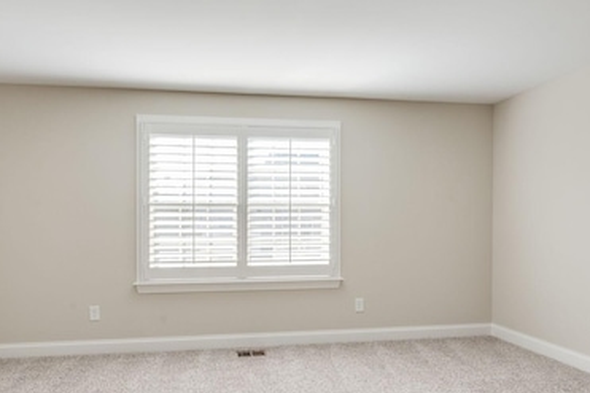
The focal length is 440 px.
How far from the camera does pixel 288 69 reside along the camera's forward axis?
3.55m

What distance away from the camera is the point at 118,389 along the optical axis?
2.93 metres

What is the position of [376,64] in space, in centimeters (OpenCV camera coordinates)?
(60, -98, 346)

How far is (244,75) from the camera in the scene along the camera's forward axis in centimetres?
367

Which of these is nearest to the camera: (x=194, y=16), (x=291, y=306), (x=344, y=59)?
(x=194, y=16)

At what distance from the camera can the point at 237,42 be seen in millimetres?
3014

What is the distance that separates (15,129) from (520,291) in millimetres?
4717

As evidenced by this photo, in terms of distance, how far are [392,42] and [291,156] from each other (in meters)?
1.47

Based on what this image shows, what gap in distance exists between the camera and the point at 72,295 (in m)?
3.73

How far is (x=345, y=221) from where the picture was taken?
4.26 meters

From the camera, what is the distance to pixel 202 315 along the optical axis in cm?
393

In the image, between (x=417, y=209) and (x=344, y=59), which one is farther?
(x=417, y=209)

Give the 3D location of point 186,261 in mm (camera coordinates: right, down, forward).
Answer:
(-982, 597, 3934)

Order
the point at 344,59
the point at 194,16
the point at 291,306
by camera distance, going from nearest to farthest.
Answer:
the point at 194,16, the point at 344,59, the point at 291,306

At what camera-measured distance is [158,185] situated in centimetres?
393

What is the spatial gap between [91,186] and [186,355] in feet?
5.54

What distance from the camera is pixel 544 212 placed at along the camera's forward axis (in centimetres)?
391

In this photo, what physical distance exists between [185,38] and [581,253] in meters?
3.34

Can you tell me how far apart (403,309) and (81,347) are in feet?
9.80

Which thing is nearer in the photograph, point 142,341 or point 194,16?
point 194,16

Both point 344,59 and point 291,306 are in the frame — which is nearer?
point 344,59

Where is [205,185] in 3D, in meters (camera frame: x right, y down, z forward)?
(-0.81, -0.09, 4.01)

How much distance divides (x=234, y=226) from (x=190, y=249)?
0.45m
